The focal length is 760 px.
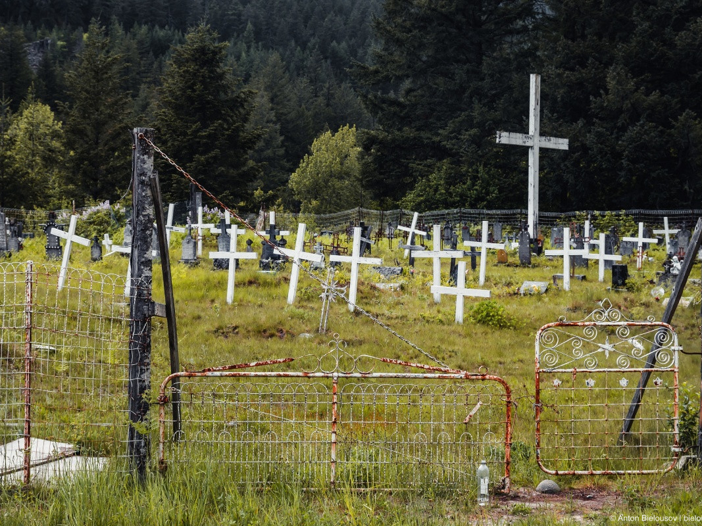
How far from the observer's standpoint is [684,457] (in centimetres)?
777

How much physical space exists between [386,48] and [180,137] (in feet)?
54.3

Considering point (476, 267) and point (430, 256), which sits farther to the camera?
point (476, 267)

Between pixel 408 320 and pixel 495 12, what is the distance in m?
31.3

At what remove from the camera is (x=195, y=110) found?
34841mm

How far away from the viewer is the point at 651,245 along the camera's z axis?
2691 centimetres

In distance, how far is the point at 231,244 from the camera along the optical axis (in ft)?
53.7

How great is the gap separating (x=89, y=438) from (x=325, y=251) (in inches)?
452

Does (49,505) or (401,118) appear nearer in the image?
(49,505)

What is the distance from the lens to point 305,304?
15488 mm

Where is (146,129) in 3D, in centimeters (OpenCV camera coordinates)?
(-199, -130, 740)

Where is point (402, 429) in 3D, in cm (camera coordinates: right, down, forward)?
(63, 205, 939)

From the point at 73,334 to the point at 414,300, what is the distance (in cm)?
921

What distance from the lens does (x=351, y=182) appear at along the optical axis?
56907 millimetres

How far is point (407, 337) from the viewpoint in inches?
546

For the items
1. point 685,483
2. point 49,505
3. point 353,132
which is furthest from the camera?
point 353,132

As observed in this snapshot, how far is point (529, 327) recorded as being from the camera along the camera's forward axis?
1517 centimetres

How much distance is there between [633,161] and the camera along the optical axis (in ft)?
112

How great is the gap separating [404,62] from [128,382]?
38515 millimetres

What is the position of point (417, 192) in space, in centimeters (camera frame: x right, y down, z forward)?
(345, -364, 3958)

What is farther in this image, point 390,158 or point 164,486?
point 390,158

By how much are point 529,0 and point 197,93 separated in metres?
19.3

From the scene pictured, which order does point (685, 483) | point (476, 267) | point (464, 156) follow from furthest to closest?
1. point (464, 156)
2. point (476, 267)
3. point (685, 483)
